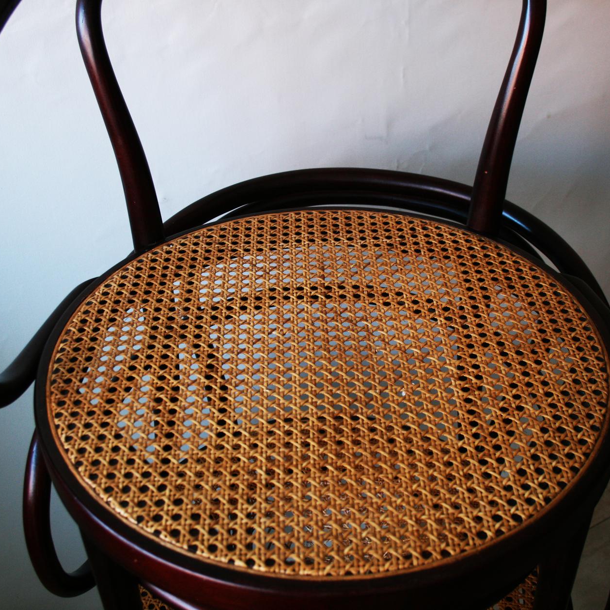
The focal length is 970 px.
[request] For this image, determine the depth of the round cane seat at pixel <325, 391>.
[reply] ~69.1 cm
